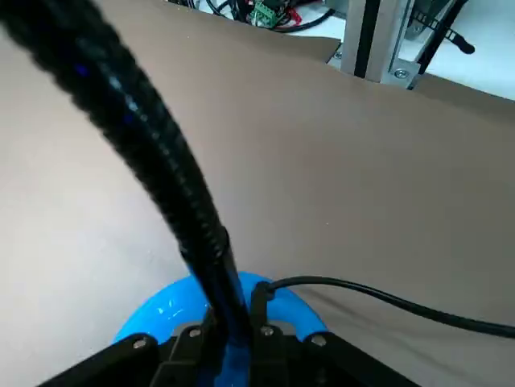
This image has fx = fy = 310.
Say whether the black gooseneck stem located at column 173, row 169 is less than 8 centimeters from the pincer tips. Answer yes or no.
No
